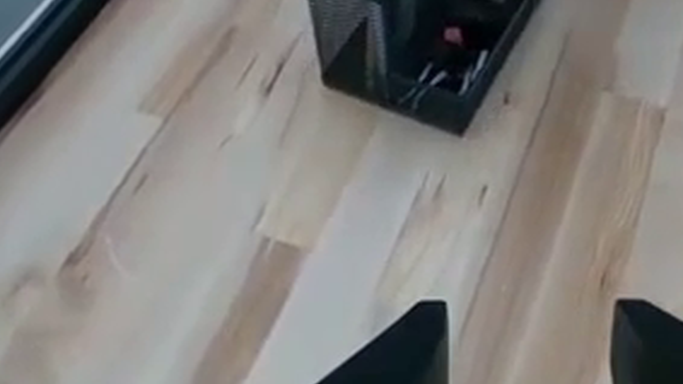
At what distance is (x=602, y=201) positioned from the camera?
46.4 cm

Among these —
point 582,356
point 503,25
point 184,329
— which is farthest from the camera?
point 503,25

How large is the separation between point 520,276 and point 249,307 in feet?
0.51

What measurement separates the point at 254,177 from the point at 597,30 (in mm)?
263

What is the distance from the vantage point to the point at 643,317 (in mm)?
94

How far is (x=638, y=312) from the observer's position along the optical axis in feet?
0.31

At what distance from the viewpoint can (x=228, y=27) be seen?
0.58 metres

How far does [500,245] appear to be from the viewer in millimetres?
454

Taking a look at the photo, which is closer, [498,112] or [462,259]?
[462,259]

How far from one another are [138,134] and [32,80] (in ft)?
0.29

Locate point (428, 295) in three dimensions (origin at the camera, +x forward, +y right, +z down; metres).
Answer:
(0.441, 0.050, 0.059)

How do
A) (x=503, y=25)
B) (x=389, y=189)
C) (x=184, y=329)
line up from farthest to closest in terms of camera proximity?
(x=503, y=25)
(x=389, y=189)
(x=184, y=329)

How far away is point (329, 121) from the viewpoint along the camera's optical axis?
519mm

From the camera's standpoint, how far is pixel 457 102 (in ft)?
1.61

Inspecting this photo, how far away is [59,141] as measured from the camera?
0.53 metres

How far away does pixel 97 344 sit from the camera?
44.8 cm

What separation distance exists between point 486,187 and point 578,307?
9.6 cm

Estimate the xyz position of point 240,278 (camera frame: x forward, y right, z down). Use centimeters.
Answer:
(46.1, -5.6, 5.0)

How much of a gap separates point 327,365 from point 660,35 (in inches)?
13.07

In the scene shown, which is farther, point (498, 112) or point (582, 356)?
point (498, 112)

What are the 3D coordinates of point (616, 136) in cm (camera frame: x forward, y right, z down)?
(49.0, 17.9, -3.6)

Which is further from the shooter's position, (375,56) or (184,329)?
(375,56)

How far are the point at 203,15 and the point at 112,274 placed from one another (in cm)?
21.1
